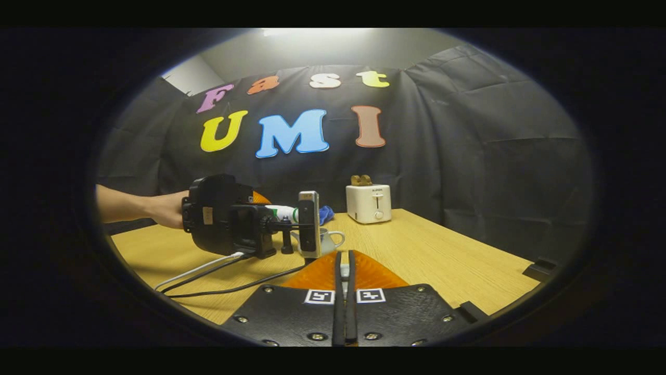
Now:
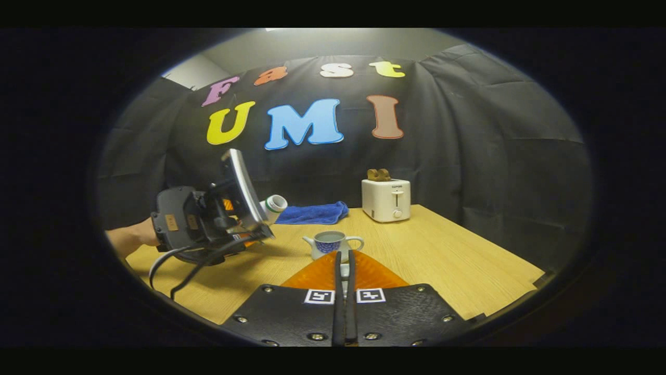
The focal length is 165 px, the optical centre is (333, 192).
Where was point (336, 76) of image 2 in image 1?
[325, 87]
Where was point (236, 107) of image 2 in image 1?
[229, 115]
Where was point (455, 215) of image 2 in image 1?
[436, 217]
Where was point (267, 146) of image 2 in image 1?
[258, 154]
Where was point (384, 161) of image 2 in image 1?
[367, 169]
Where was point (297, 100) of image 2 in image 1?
[287, 110]
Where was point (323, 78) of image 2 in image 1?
[312, 89]
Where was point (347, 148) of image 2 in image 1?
[332, 157]
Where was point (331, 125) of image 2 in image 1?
[317, 134]
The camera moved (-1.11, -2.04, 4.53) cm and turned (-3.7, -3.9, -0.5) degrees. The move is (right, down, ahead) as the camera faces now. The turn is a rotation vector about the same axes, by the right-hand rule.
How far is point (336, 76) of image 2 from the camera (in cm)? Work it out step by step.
In image 1: (325, 87)
Lens distortion: too large to triangulate
Estimated depth: about 67.0 cm
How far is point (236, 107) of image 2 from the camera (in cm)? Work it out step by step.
In image 1: (229, 115)
Lens distortion: too large to triangulate
Estimated depth: about 70.0 cm
